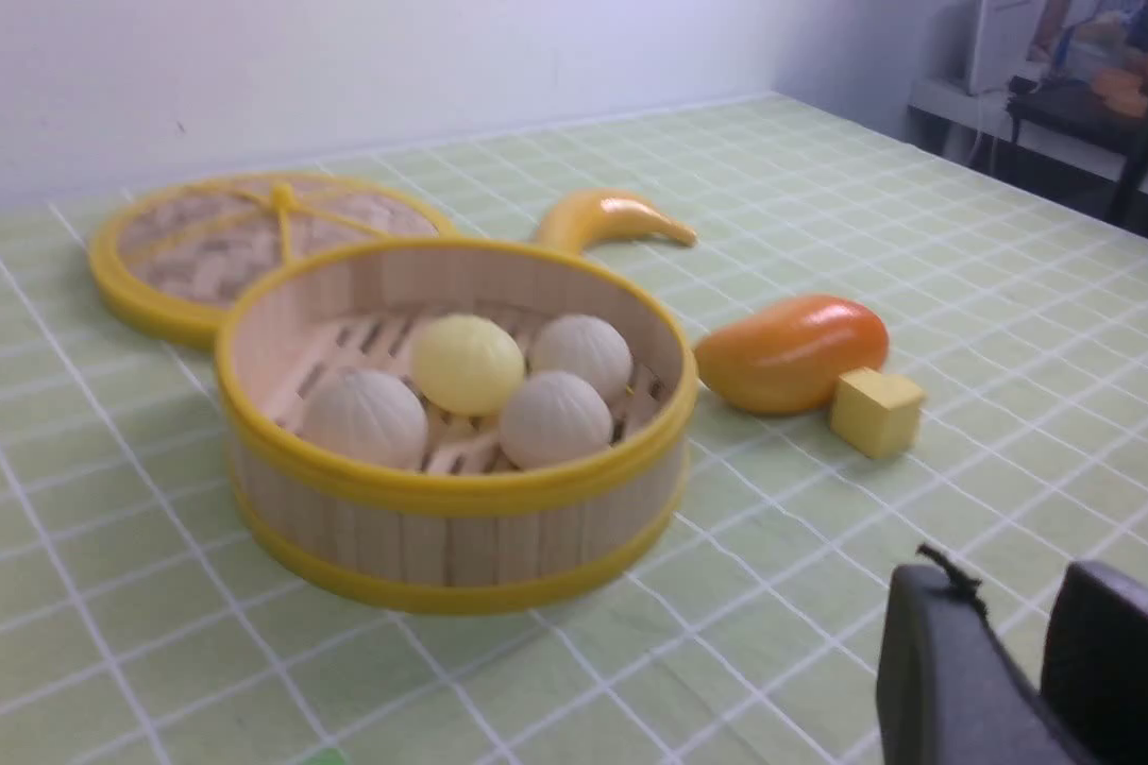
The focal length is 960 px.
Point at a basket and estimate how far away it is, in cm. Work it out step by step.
Pixel: (462, 538)
Edges: (230, 425), (685, 425)
Size in pixels = 685 − 230 = 455 px
Real size ≈ 19.0 cm
Depth = focal length × real size / size in pixels = 960 × 19.0 / 455 = 40.1 cm
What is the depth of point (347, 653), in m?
0.374
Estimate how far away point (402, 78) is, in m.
0.821
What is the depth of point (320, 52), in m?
0.764
